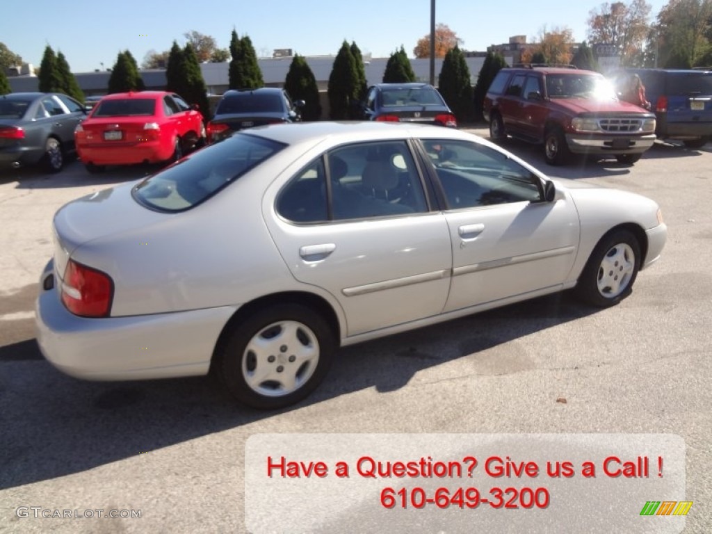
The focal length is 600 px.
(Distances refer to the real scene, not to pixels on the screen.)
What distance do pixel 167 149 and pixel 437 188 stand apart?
314 inches

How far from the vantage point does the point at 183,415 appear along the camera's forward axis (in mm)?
3455

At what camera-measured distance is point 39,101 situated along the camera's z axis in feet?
38.2

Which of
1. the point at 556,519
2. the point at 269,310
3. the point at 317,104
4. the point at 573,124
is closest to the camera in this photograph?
the point at 556,519

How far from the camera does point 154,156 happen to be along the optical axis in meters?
10.5

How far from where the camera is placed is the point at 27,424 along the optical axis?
3.33 meters

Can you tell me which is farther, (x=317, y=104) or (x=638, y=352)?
(x=317, y=104)

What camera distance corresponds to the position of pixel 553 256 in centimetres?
440

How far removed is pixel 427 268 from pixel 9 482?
2.50 meters

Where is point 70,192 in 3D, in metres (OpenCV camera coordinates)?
(-4.69, -1.23, 9.88)

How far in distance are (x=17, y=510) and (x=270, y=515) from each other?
1123 millimetres

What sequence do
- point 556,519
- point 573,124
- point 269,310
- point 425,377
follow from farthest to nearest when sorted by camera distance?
point 573,124
point 425,377
point 269,310
point 556,519

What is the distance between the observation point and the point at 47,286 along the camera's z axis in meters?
3.47

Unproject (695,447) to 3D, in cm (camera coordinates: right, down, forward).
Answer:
(179, 95, 318)

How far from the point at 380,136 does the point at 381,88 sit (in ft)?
28.4

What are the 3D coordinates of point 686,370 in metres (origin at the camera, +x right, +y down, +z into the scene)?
(2.18, 0.68, 3.97)

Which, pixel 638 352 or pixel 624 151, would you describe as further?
pixel 624 151

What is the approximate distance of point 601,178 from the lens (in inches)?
433

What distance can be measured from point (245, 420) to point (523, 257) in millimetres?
2194

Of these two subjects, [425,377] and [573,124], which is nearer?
[425,377]

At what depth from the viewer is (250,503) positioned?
278cm

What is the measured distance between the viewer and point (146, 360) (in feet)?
10.1

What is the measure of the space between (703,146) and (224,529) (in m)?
15.7
